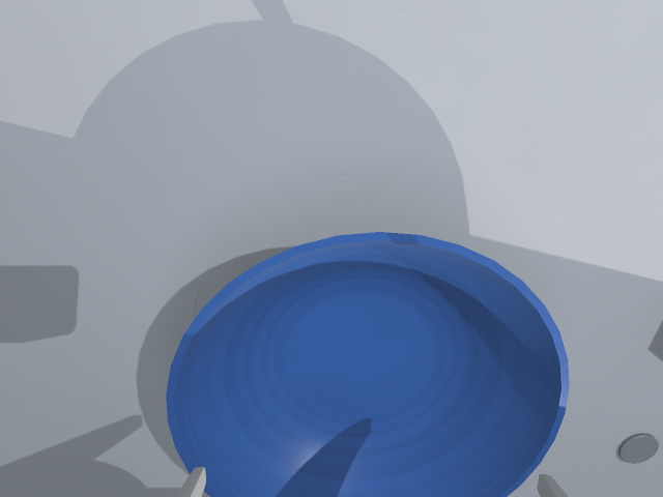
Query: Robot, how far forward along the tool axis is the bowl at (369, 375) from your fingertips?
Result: about 7.1 centimeters
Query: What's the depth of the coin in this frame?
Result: about 23.5 centimeters
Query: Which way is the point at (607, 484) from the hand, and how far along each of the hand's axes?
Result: right by 14.3 centimeters, down by 9.1 centimeters, forward by 9.4 centimeters
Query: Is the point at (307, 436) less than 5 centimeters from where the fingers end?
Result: no
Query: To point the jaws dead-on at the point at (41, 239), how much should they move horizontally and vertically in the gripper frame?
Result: left by 13.3 centimeters, up by 6.1 centimeters
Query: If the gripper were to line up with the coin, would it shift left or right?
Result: right
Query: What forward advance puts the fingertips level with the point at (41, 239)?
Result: about 5.9 centimeters
